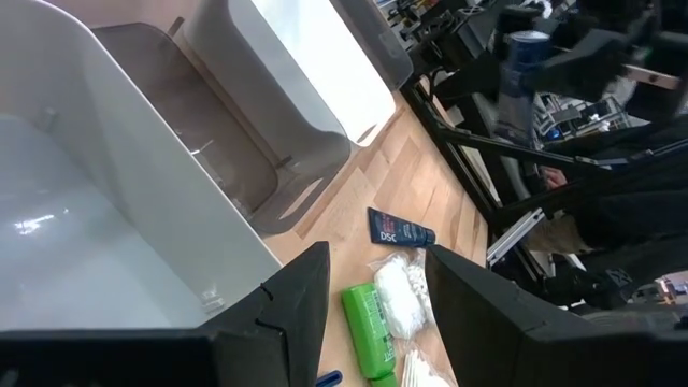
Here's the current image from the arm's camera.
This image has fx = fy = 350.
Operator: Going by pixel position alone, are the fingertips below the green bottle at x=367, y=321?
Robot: No.
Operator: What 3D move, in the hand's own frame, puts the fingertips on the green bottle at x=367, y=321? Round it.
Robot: Move the gripper 1 cm right, 16 cm down and 16 cm forward.
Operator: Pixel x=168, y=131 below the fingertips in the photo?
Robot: No.
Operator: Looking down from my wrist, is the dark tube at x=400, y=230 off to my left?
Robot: No
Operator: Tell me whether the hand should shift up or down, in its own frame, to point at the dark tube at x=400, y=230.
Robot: In the end effector's frame, pointing straight at the dark tube at x=400, y=230 requires the gripper to move down.
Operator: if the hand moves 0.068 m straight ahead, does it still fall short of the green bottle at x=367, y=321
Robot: Yes
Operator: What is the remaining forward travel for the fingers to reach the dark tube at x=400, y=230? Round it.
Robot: The dark tube at x=400, y=230 is 30 cm ahead.
